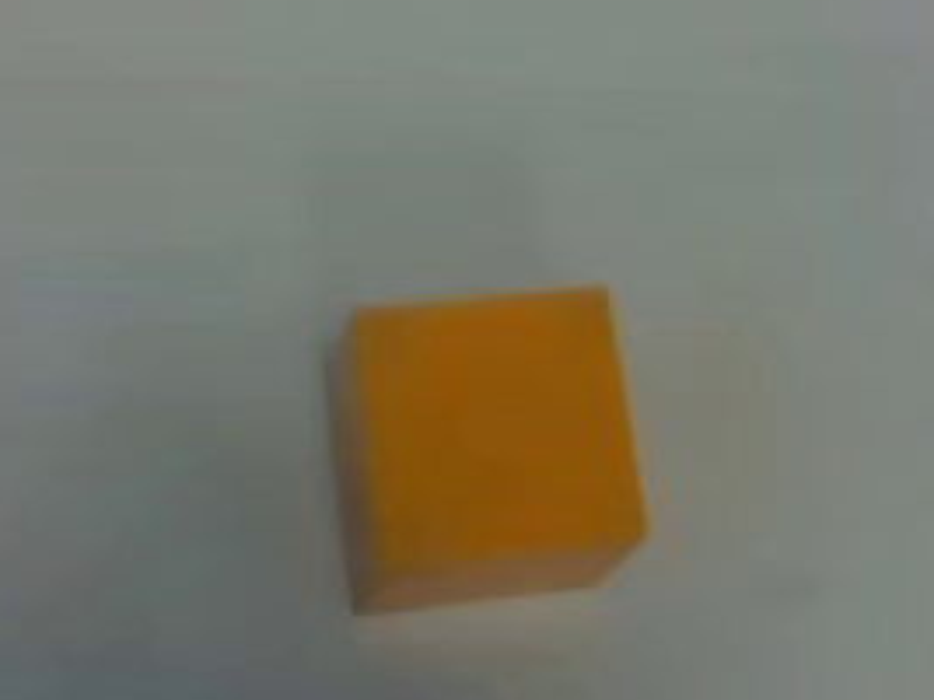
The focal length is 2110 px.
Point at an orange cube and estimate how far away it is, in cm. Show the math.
Position in the image: (487, 470)
Opposite edges: (466, 302), (504, 594)
Apparent size = sqrt((504 - 466)^2 + (594 - 302)^2) = 294 px
Physical size ≈ 4.5 cm
Distance from the camera = focal length * physical size / apparent size = 2110 * 4.5 / 294 = 32.3 cm
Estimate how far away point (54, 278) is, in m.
0.35
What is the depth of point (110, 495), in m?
0.34
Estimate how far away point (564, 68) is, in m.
0.37
